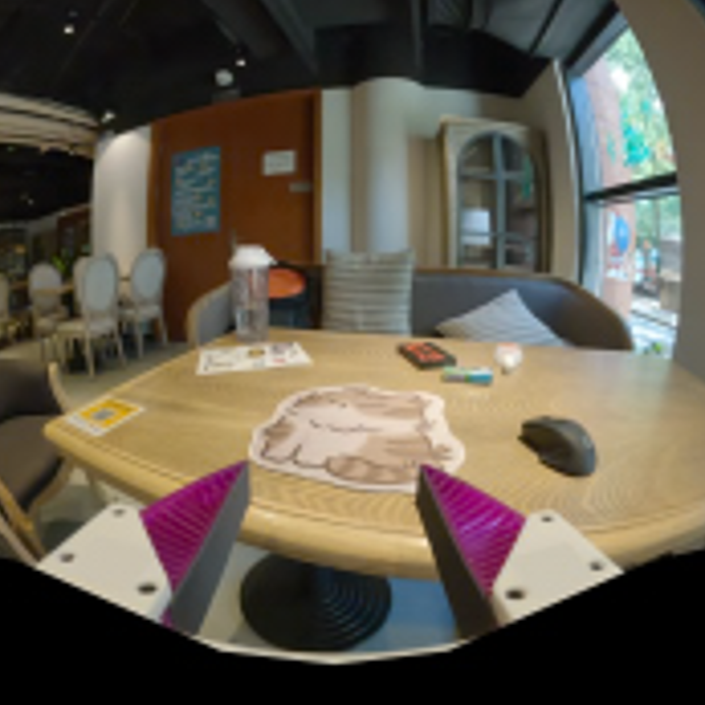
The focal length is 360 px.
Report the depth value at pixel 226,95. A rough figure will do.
9 ft.
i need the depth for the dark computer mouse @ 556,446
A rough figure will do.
1 ft.
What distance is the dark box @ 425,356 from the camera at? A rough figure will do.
2 ft.
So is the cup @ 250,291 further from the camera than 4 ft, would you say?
No.
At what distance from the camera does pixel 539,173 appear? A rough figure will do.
7 ft.
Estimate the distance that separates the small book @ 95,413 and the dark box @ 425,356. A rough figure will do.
2 ft.
